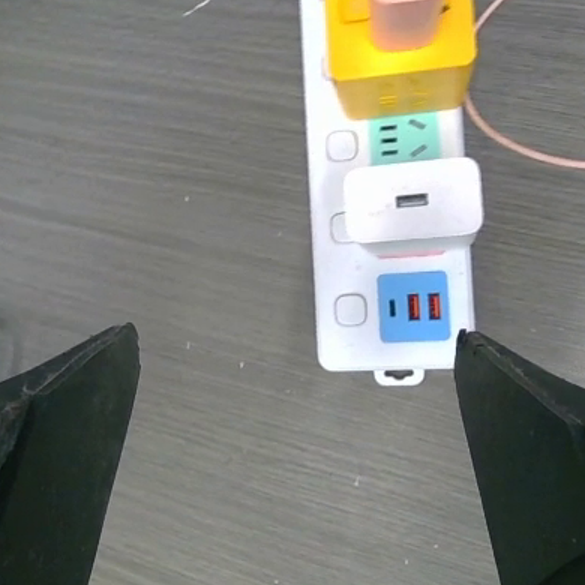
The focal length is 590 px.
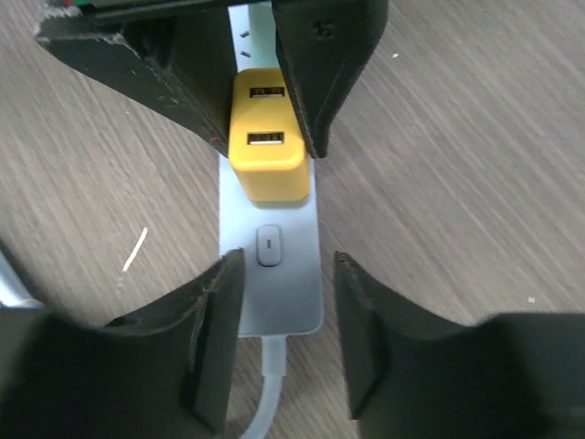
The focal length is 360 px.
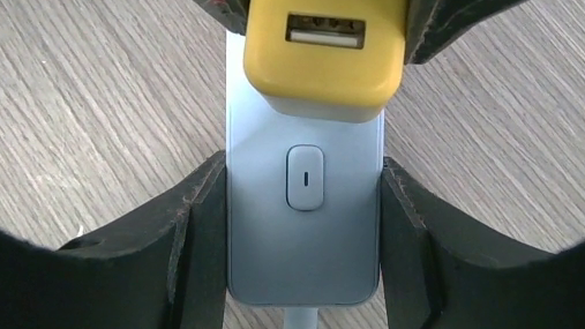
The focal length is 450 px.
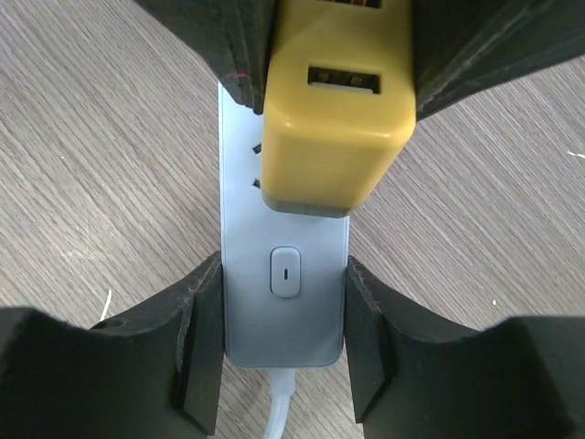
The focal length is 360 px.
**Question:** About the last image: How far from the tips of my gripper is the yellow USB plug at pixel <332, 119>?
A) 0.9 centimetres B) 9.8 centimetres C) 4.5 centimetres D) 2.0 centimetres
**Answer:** B) 9.8 centimetres

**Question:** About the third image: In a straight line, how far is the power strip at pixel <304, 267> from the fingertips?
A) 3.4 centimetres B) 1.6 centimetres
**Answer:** A) 3.4 centimetres

